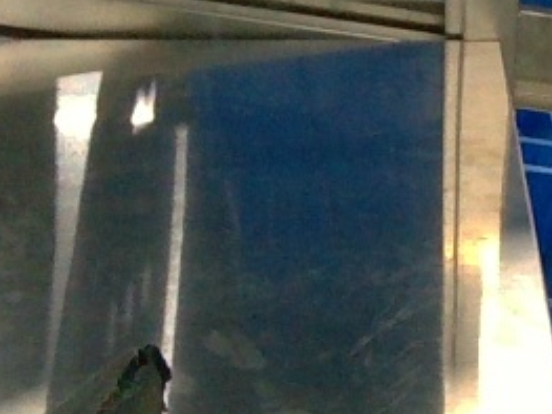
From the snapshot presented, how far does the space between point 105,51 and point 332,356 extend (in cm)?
44.9

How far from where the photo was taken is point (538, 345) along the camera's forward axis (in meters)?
0.394

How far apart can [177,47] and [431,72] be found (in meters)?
0.227

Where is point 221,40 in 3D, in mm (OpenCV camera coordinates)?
(-47, -149, 766)

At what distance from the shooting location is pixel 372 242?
0.481 meters

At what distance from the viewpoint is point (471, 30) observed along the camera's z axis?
0.724 m

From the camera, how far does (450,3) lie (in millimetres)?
717

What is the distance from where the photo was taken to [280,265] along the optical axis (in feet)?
1.538

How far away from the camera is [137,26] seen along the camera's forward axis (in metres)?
0.792

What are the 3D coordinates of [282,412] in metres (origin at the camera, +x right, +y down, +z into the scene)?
(0.004, 0.090, 0.375)

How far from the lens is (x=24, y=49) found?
77.9 cm

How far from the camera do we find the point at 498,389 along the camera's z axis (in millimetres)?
373

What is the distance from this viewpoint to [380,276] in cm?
45.3

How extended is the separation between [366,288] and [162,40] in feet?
1.345

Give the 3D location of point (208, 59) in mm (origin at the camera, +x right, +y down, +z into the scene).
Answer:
(-55, -125, 731)
